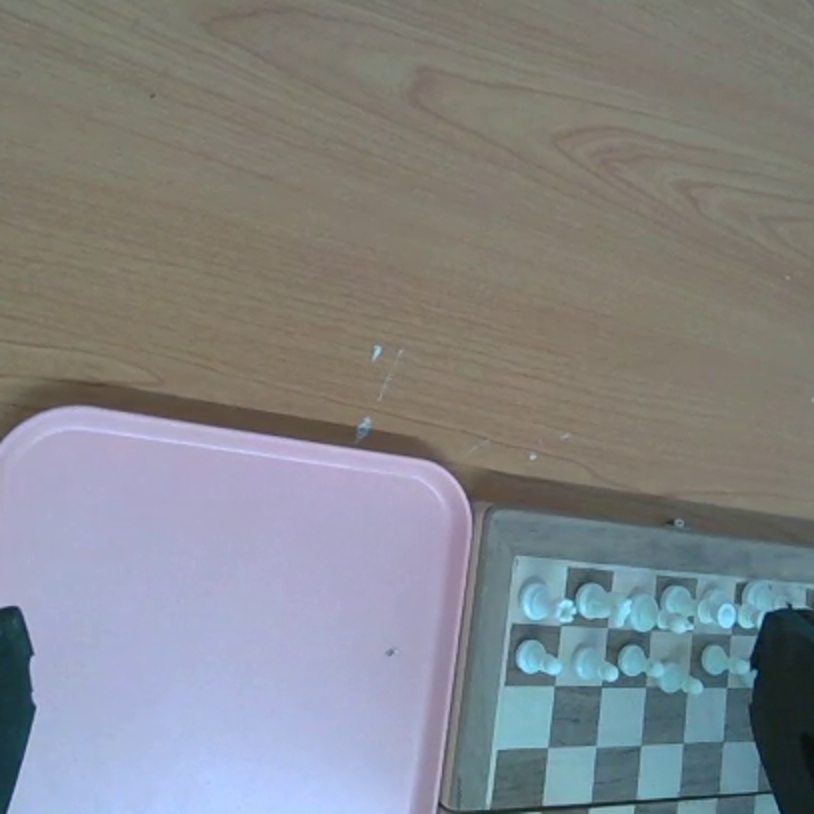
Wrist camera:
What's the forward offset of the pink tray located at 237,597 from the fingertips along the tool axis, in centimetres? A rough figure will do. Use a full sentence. The gripper's remaining advance to be level with the pink tray located at 237,597 is 20cm.
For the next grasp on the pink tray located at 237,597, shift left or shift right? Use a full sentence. Measured against the claw, the pink tray located at 237,597 lies left.
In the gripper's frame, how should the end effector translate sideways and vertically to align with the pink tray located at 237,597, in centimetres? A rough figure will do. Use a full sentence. The sideways and vertical offset from the gripper's axis to the pink tray located at 237,597 is 7cm to the left and 16cm down.
